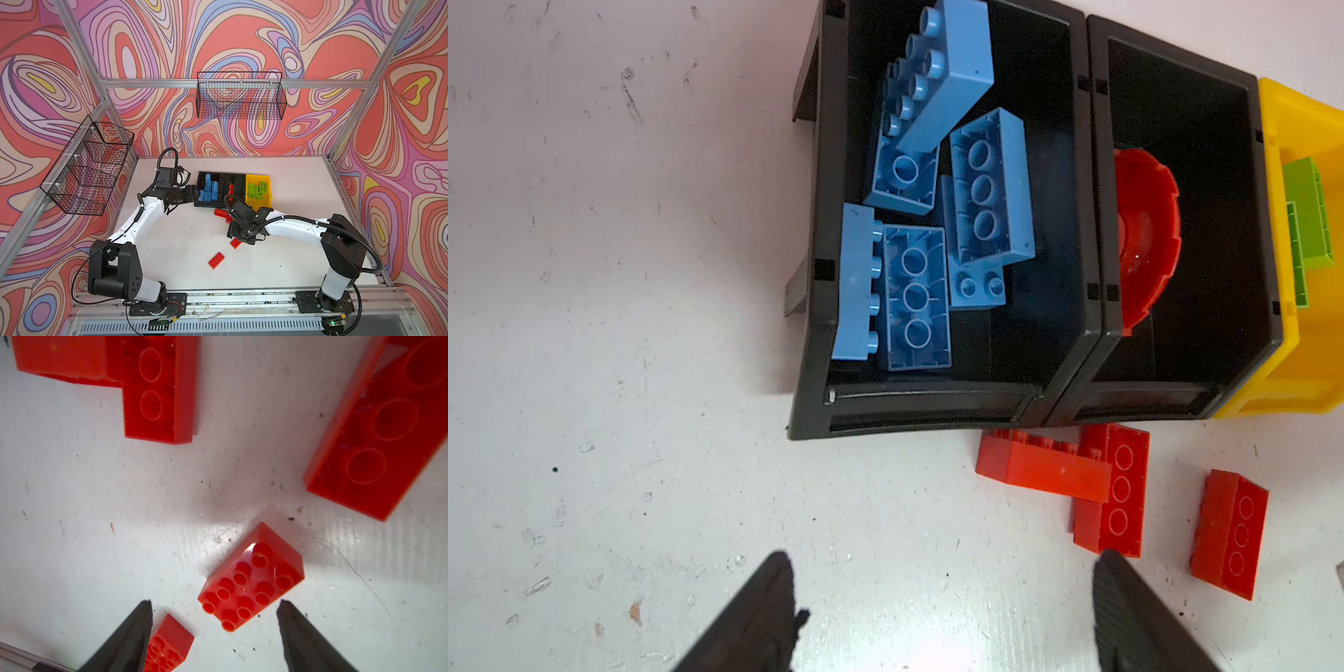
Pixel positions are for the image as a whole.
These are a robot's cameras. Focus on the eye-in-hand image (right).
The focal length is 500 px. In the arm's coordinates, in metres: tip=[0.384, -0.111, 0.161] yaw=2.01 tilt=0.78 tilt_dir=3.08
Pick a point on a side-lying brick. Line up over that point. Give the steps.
Side-lying brick: pixel (1045, 472)
Where the gripper would land: (804, 481)
Gap right in the picture ≈ 0.111 m
Gap up in the picture ≈ 0.002 m
Picture right, in the arm's axes = (cos(yaw), sin(yaw)) = (cos(2.01), sin(2.01)) = (-0.425, 0.905)
Picture up, in the arm's axes = (-sin(yaw), cos(yaw)) = (-0.905, -0.425)
Move = gap right × picture right + gap up × picture up = 0.111 × (-0.425, 0.905) + 0.002 × (-0.905, -0.425) = (-0.049, 0.100) m
New position = tip + move = (0.384, -0.111) + (-0.049, 0.100) = (0.335, -0.011) m
Length of the move = √((-0.049)² + 0.100²) = 0.111 m
Lined up to begin with (within 0.02 m)? 0.111 ≥ 0.02, so no
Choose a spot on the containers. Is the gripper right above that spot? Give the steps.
Containers: pixel (1075, 396)
Where the gripper would land: (804, 481)
Gap right in the picture ≈ 0.115 m
Gap up in the picture ≈ 0.036 m
Picture right, in the arm's axes = (cos(yaw), sin(yaw)) = (cos(2.01), sin(2.01)) = (-0.425, 0.905)
Picture up, in the arm's axes = (-sin(yaw), cos(yaw)) = (-0.905, -0.425)
Move = gap right × picture right + gap up × picture up = 0.115 × (-0.425, 0.905) + 0.036 × (-0.905, -0.425) = (-0.081, 0.089) m
New position = tip + move = (0.384, -0.111) + (-0.081, 0.089) = (0.303, -0.022) m
Length of the move = √((-0.081)² + 0.089²) = 0.120 m
Lined up (within 0.02 m)? 0.120 ≥ 0.02, so no
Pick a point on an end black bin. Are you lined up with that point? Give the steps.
End black bin: pixel (922, 402)
Where the gripper would land: (804, 481)
Gap right in the picture ≈ 0.041 m
Gap up in the picture ≈ 0.034 m
Picture right, in the arm's axes = (cos(yaw), sin(yaw)) = (cos(2.01), sin(2.01)) = (-0.425, 0.905)
Picture up, in the arm's axes = (-sin(yaw), cos(yaw)) = (-0.905, -0.425)
Move = gap right × picture right + gap up × picture up = 0.041 × (-0.425, 0.905) + 0.034 × (-0.905, -0.425) = (-0.048, 0.023) m
New position = tip + move = (0.384, -0.111) + (-0.048, 0.023) = (0.336, -0.088) m
Length of the move = √((-0.048)² + 0.023²) = 0.053 m
Lined up (within 0.02 m)? 0.053 ≥ 0.02, so no
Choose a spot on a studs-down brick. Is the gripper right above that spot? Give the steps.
Studs-down brick: pixel (1120, 487)
Where the gripper would land: (804, 481)
Gap right in the picture ≈ 0.170 m
Gap up in the picture ≈ -0.010 m
Picture right, in the arm's axes = (cos(yaw), sin(yaw)) = (cos(2.01), sin(2.01)) = (-0.425, 0.905)
Picture up, in the arm's axes = (-sin(yaw), cos(yaw)) = (-0.905, -0.425)
Move = gap right × picture right + gap up × picture up = 0.170 × (-0.425, 0.905) + (-0.010) × (-0.905, -0.425) = (-0.063, 0.158) m
New position = tip + move = (0.384, -0.111) + (-0.063, 0.158) = (0.321, 0.047) m
Length of the move = √((-0.063)² + 0.158²) = 0.170 m
Lined up (within 0.02 m)? 0.170 ≥ 0.02, so no
